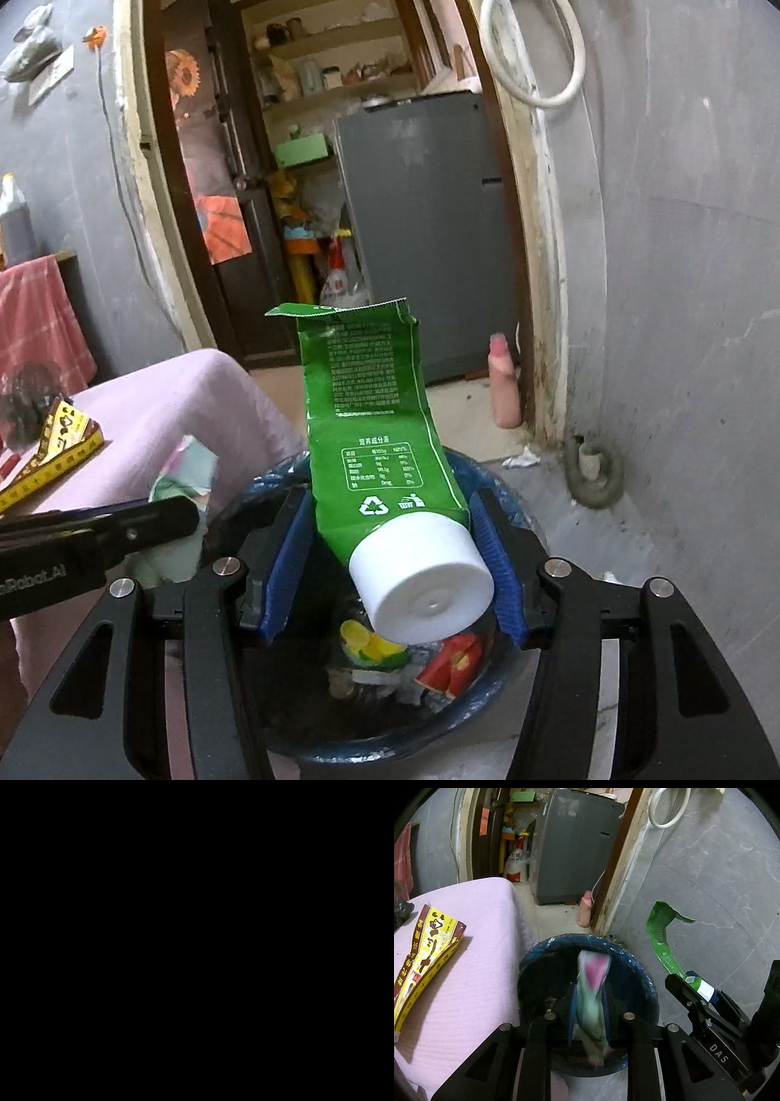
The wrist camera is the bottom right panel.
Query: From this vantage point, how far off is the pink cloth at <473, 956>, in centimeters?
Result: 10.1
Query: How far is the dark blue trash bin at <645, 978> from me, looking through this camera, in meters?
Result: 0.281
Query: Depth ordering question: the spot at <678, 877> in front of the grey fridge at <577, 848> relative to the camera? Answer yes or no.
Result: yes
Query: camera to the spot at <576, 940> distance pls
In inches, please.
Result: 11.9
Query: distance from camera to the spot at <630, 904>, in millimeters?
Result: 761
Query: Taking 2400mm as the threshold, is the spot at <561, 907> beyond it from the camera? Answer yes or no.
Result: no
